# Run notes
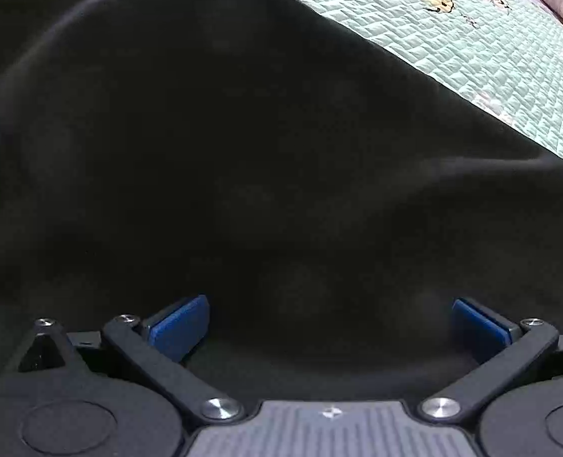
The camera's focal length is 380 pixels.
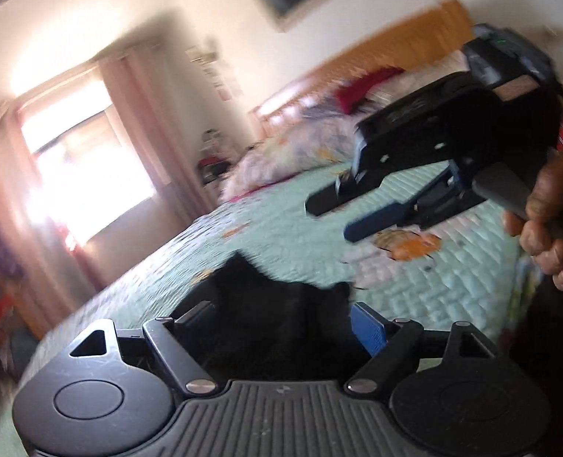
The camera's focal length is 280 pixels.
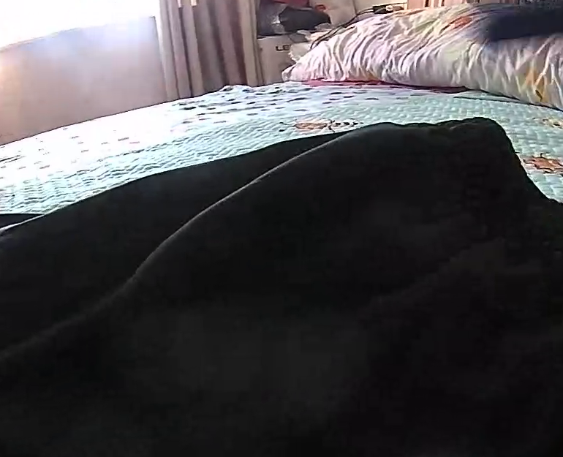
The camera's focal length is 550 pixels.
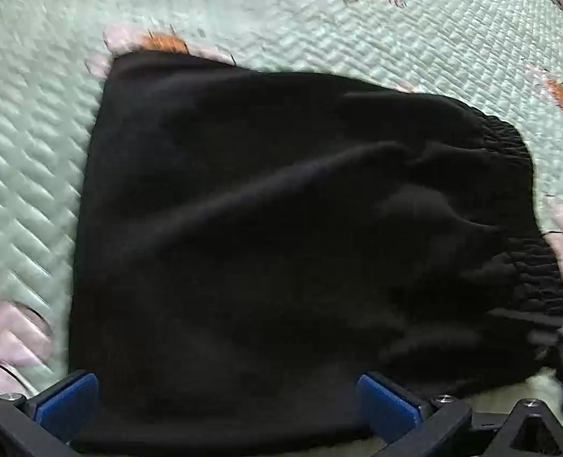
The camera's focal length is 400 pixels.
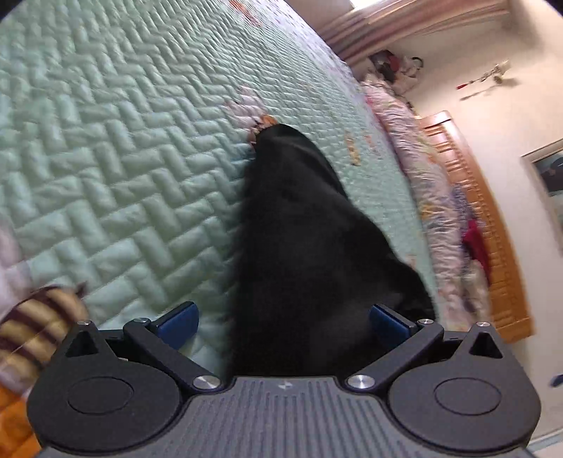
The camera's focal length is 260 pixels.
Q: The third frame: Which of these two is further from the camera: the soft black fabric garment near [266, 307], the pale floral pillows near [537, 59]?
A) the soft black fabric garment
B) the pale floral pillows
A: B
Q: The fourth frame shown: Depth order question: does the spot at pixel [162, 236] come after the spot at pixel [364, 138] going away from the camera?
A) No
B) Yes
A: A
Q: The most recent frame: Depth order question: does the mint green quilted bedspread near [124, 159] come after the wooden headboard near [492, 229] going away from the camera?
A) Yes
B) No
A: B
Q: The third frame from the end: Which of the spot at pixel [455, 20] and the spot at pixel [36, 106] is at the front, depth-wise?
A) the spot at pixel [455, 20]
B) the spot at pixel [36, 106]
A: A
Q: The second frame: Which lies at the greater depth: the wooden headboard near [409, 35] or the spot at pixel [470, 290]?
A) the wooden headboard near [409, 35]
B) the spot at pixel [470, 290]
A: A
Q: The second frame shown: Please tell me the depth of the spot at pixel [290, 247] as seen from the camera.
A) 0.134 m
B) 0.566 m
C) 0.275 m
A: B
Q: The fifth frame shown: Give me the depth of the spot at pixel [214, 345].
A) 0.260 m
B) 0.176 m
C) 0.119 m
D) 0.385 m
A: C
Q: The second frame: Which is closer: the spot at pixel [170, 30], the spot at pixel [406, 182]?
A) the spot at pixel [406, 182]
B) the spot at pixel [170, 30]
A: A
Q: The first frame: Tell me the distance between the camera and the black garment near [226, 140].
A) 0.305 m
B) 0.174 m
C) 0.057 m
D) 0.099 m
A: B
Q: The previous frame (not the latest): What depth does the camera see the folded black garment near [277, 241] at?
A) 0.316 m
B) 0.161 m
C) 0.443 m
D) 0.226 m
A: D
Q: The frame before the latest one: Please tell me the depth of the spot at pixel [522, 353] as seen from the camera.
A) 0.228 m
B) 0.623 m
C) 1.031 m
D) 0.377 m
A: A
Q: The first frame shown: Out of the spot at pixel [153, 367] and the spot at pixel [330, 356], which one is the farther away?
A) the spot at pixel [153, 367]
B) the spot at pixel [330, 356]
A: B
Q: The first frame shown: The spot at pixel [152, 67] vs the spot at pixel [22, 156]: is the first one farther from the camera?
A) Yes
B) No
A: A
